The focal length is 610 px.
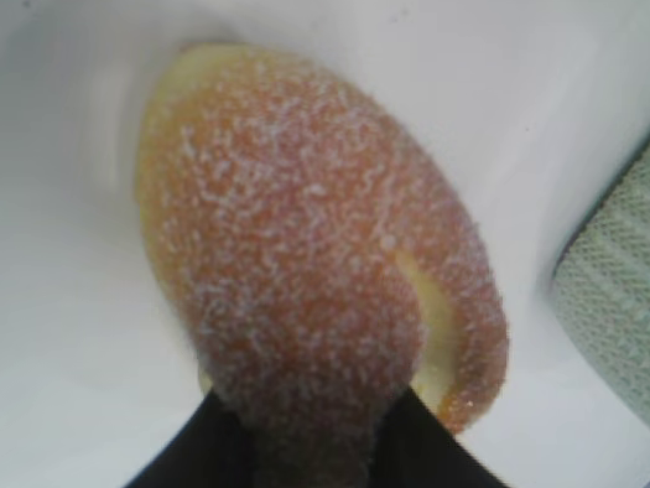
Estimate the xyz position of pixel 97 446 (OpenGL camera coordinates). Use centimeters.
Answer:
(-5.7, -5.1, -15.1)

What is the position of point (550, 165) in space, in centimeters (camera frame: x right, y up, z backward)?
(7.0, 2.4, -19.3)

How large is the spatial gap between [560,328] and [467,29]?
17.2 centimetres

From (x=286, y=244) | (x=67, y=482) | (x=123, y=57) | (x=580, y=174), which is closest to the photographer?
(x=286, y=244)

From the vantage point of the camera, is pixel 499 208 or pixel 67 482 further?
pixel 499 208

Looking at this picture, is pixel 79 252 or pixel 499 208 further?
pixel 499 208

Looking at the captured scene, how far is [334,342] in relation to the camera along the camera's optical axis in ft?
0.26

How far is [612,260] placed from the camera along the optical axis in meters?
0.21

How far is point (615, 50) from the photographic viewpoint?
0.18m

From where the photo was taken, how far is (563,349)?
288 mm

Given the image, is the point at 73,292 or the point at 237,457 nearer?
the point at 237,457

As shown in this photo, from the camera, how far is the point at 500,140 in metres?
0.17

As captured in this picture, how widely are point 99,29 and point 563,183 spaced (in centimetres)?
15.7

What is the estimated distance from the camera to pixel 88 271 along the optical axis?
0.12 meters

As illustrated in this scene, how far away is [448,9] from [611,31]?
0.208 feet

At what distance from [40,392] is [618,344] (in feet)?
0.58

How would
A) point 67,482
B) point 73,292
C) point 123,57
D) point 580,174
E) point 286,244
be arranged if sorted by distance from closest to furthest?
1. point 286,244
2. point 123,57
3. point 73,292
4. point 67,482
5. point 580,174

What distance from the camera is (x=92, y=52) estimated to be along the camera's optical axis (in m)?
0.10

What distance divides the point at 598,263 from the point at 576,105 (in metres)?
0.06

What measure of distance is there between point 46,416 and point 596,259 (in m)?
0.18

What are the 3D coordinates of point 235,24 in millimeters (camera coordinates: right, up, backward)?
(-16, 39, -108)

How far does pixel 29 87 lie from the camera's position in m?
0.10

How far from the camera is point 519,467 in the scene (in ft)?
1.16
